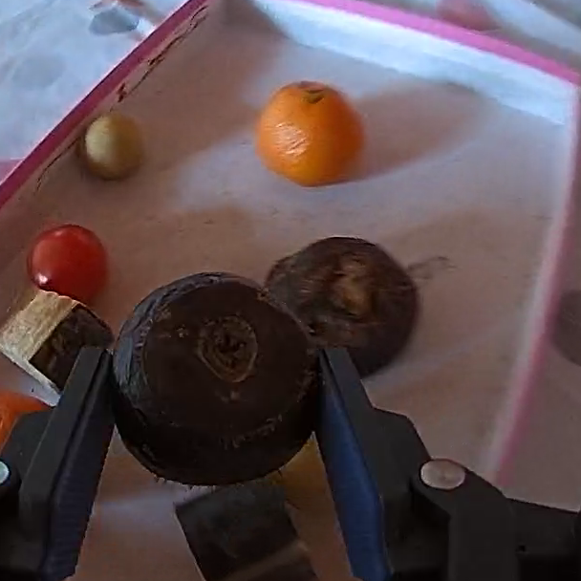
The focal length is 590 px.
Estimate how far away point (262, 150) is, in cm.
22.1
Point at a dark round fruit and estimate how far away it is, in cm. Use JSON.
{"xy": [215, 379], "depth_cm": 10.4}
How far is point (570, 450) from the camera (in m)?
0.152
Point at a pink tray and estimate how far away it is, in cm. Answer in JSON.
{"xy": [559, 205], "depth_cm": 18.3}
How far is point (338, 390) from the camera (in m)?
0.097
